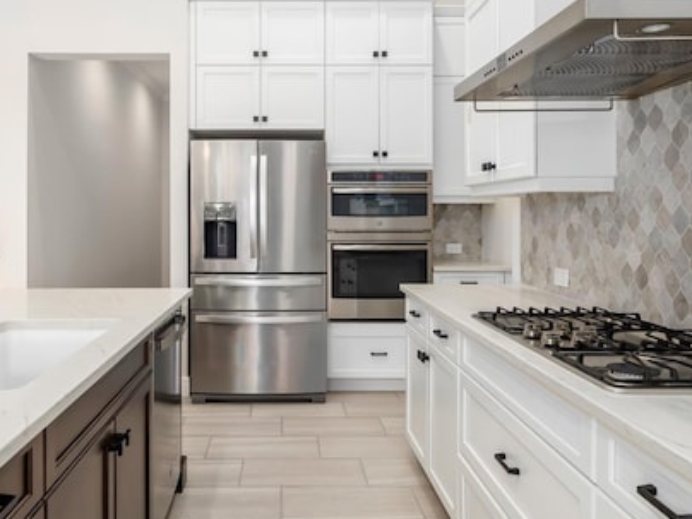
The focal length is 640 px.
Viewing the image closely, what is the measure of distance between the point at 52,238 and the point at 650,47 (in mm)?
4195

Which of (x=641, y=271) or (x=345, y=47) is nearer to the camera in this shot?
(x=641, y=271)

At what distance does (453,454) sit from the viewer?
7.89 feet

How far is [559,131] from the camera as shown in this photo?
2.39 metres

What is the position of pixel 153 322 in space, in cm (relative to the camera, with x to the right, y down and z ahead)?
(-63, 20, 210)

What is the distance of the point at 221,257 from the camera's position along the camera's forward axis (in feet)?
13.7

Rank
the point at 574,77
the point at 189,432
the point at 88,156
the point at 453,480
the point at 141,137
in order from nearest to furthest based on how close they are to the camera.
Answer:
the point at 574,77
the point at 453,480
the point at 189,432
the point at 88,156
the point at 141,137

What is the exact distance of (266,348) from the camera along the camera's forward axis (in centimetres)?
421

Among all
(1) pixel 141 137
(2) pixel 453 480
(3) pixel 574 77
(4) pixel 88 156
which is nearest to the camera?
(3) pixel 574 77

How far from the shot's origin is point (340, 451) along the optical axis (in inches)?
134

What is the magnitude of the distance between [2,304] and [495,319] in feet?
5.95

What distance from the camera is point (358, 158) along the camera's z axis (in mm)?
4302

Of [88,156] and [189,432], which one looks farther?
[88,156]

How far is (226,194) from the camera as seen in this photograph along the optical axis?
410cm

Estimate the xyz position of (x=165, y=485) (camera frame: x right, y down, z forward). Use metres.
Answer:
(-0.67, 0.84, 2.44)

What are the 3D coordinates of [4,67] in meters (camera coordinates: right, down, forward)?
(-2.23, -1.25, 4.10)

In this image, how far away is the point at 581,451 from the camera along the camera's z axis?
1.38 meters

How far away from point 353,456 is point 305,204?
5.31 ft

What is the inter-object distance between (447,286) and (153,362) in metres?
1.57

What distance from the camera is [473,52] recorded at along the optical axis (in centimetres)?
299

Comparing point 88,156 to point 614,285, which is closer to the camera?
point 614,285

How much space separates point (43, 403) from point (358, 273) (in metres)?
3.21

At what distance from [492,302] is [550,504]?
48.7 inches
